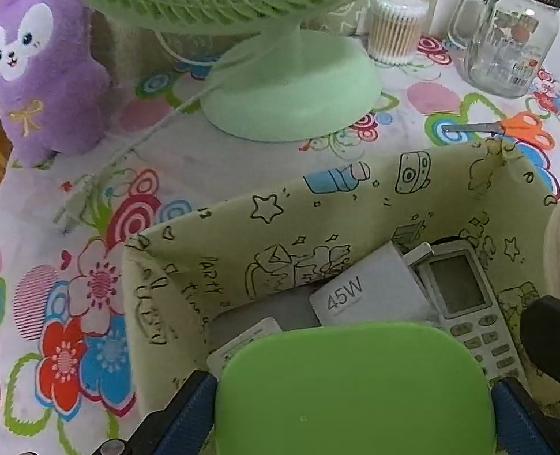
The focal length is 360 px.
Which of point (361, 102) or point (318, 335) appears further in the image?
point (361, 102)

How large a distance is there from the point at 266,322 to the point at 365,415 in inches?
3.00

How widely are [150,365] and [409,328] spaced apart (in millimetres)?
92

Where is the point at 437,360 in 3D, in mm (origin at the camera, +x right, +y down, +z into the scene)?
(48, 40, 95)

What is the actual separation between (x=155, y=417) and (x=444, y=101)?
346 millimetres

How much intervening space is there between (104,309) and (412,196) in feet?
0.710

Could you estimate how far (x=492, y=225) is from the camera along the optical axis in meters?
0.172

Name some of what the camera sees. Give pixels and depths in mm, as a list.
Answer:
- grey remote (465, 302): 178 mm
- pale green fabric bin (292, 214): 148 mm
- flat green rounded box (349, 452): 87 mm

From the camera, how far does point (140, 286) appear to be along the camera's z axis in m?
0.132

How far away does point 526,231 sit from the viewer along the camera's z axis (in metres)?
0.147

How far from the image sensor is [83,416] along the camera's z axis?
192 millimetres

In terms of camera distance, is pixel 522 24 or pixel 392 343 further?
pixel 522 24

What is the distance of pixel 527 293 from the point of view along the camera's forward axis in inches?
5.92

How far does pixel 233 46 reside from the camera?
13.53 inches

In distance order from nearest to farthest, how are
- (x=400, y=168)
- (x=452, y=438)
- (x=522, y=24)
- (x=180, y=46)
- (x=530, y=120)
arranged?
(x=452, y=438), (x=400, y=168), (x=522, y=24), (x=530, y=120), (x=180, y=46)

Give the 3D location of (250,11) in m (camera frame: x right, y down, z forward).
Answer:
(-0.023, -0.122, 0.173)

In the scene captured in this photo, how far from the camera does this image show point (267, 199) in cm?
14.2

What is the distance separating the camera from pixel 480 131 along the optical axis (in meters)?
0.285
